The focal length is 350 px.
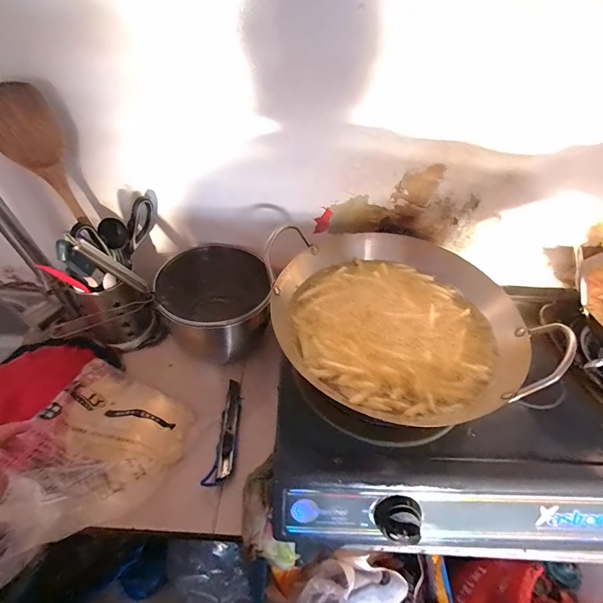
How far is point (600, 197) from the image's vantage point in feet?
1.735

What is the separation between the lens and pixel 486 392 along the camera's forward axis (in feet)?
1.317

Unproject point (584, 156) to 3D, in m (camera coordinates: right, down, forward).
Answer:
(0.390, -0.200, 0.486)

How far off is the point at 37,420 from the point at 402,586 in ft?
2.215

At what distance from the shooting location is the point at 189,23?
0.572 m

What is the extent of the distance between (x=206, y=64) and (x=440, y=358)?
25.59 inches

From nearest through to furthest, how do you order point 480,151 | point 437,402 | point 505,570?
point 437,402 → point 480,151 → point 505,570

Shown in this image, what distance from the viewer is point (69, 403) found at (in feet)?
1.564

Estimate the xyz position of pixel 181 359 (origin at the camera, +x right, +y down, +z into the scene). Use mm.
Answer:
(-205, 100, 605)

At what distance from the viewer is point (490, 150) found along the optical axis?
0.481 m

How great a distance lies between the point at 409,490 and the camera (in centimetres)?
40.9

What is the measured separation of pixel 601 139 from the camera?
1.528 ft

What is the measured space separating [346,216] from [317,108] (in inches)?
6.61

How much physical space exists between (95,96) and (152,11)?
0.491 feet

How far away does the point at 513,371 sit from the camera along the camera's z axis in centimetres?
42.1

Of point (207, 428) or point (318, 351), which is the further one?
point (207, 428)

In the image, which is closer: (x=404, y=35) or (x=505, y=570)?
(x=404, y=35)

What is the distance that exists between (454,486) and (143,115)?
0.726 meters

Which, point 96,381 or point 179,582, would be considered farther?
point 179,582

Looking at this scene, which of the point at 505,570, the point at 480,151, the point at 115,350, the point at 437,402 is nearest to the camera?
the point at 437,402

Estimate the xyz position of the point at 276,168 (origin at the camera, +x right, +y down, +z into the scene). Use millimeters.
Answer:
(-36, -193, 512)

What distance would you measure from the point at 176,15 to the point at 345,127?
33.9cm

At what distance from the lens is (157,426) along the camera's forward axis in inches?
18.42
